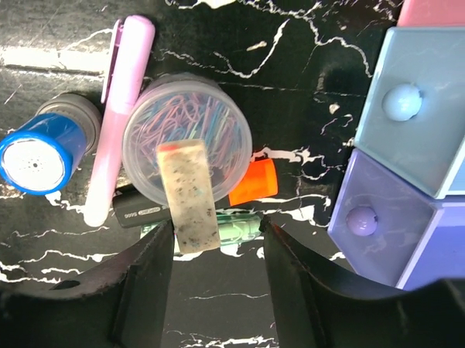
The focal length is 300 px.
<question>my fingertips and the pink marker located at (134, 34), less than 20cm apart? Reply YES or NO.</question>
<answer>YES.</answer>
